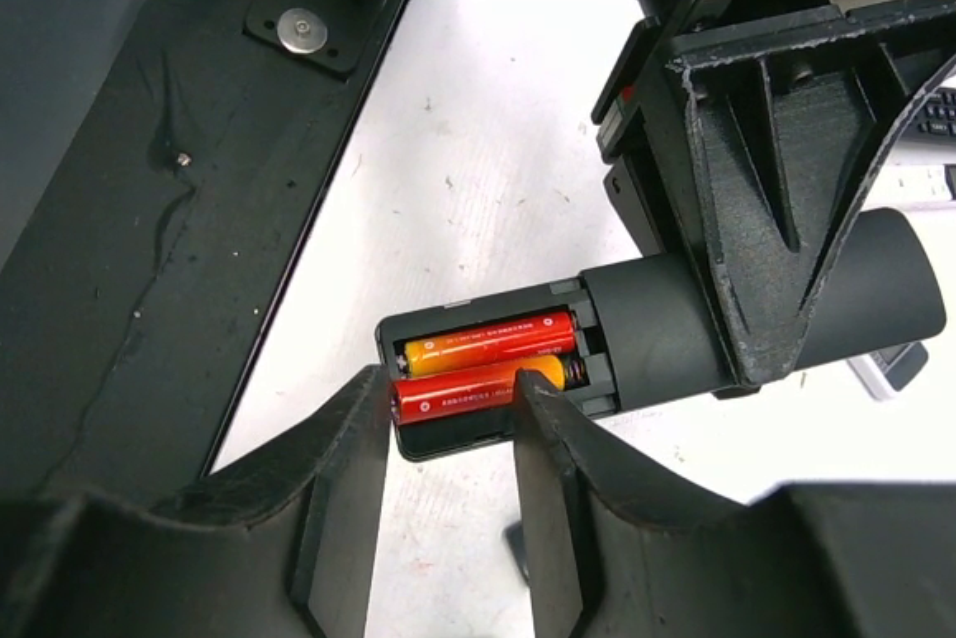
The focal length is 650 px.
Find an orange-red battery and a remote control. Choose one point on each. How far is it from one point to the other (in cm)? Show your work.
Orange-red battery: pixel (548, 334), depth ≈ 16.3 cm
Remote control: pixel (955, 116), depth ≈ 50.7 cm
Gap in the image plane ≈ 39.9 cm
Depth gap = 50.7 − 16.3 = 34.4 cm
Distance = √(gap in the image plane² + depth gap²) = √(39.9² + 34.4²) = 52.7 cm
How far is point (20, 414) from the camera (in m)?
0.325
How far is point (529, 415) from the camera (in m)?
0.118
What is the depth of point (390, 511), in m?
0.364
